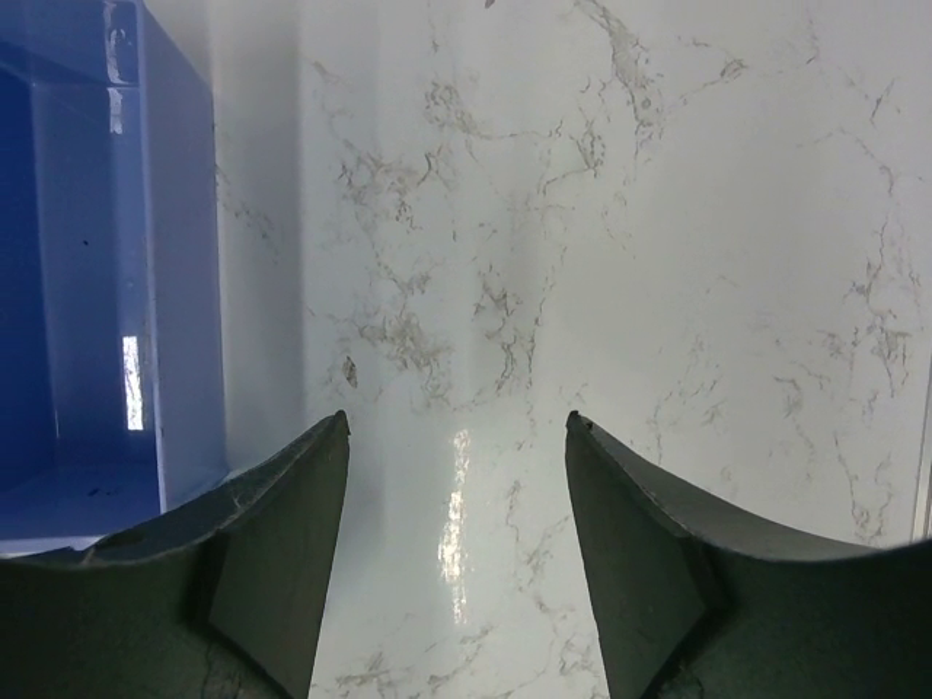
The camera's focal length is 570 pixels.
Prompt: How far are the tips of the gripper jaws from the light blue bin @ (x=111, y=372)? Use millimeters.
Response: 175 mm

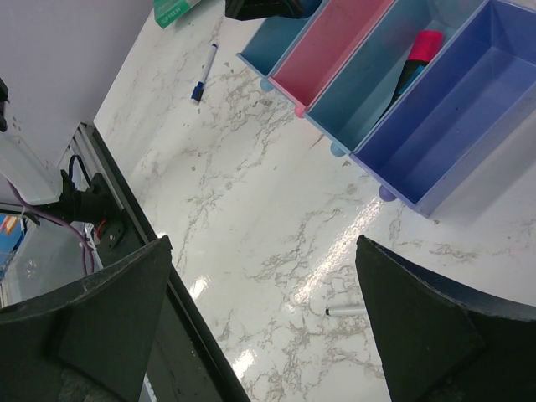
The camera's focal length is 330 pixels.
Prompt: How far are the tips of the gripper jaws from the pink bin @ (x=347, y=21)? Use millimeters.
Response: 344 mm

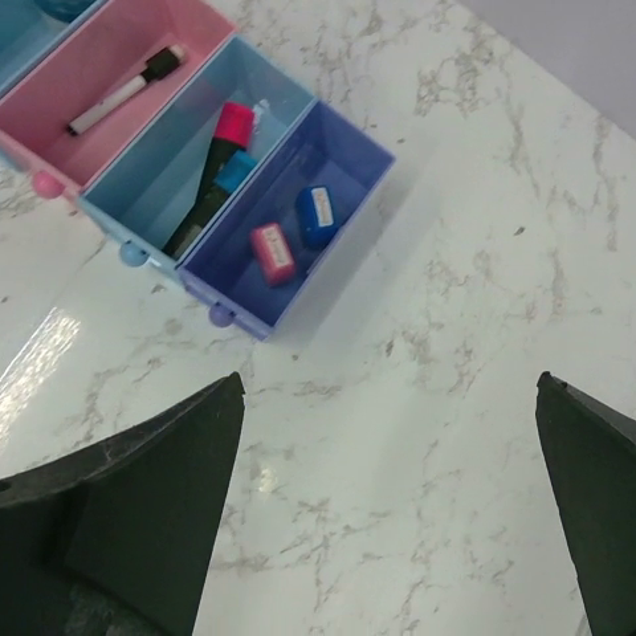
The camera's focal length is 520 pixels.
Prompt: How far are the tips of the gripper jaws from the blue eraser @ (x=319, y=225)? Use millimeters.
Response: 263 mm

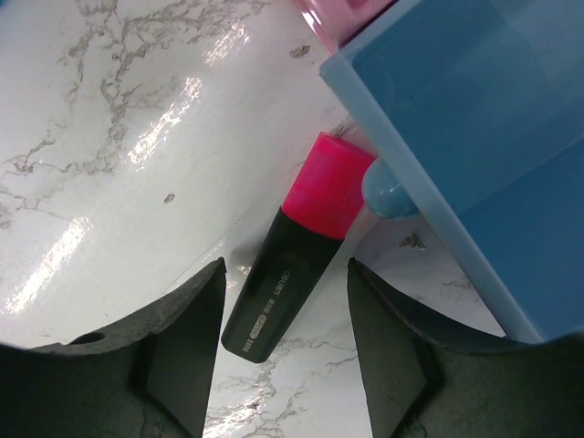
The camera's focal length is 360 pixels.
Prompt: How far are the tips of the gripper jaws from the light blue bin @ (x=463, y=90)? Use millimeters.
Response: 93 mm

